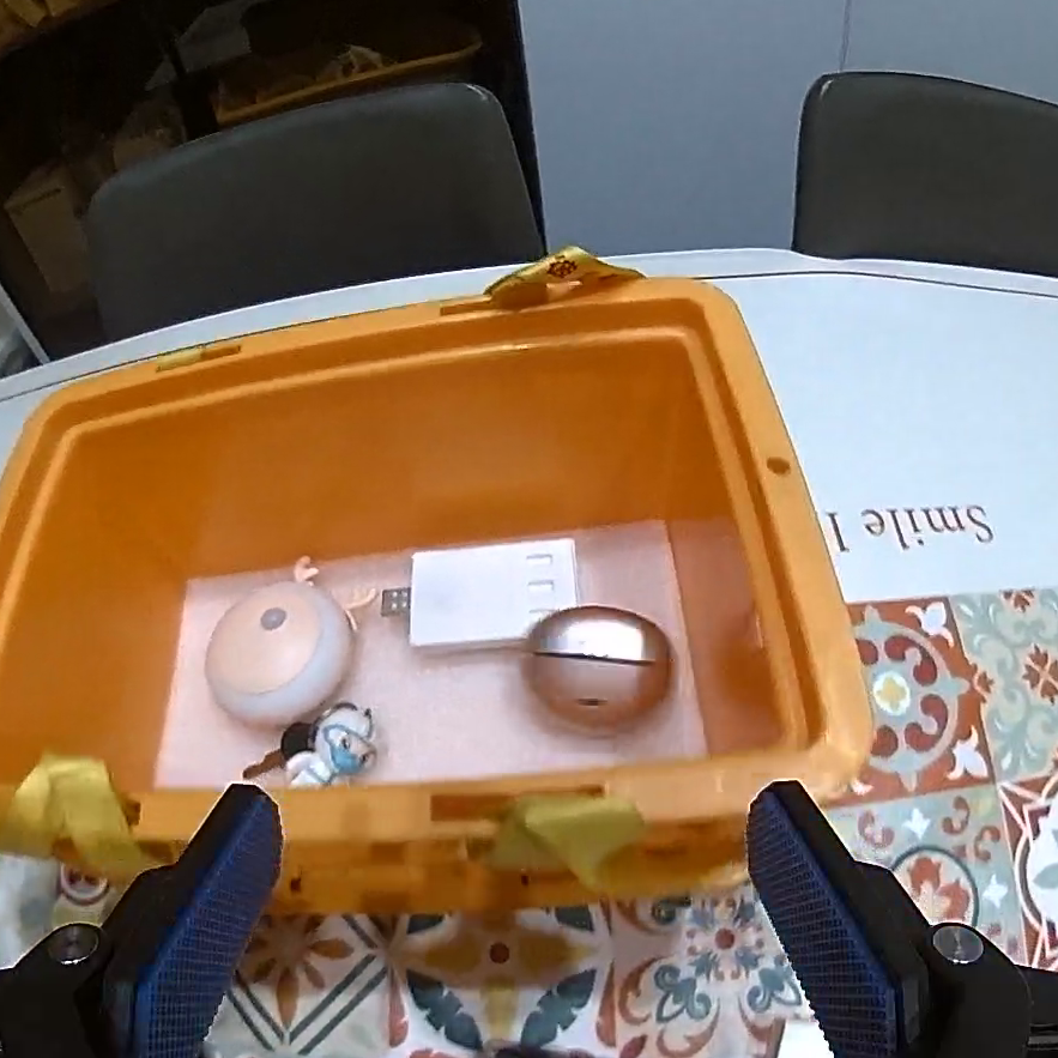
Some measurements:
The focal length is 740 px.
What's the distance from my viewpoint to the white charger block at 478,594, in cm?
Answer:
32.8 centimeters
